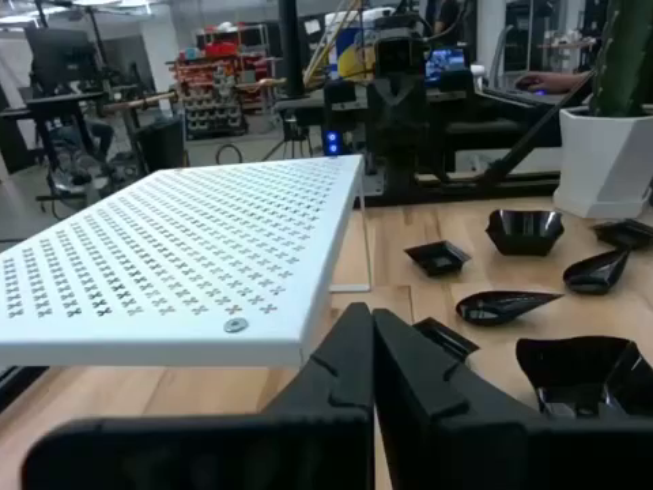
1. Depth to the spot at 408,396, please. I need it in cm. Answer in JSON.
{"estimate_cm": 7}
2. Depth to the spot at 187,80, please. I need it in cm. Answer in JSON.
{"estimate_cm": 435}
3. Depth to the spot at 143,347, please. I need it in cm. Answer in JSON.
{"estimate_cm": 18}
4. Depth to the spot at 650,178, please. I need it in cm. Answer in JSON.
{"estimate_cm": 60}
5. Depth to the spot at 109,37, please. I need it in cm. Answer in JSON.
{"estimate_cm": 434}
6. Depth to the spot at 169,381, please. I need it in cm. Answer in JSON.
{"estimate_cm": 39}
